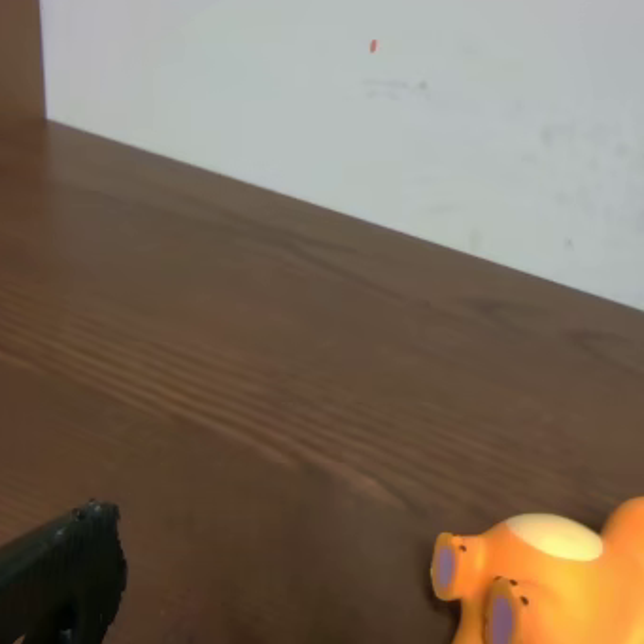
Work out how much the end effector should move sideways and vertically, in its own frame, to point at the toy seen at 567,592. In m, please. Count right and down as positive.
[0.058, 0.109]

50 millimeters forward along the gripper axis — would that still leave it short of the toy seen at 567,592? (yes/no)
Yes

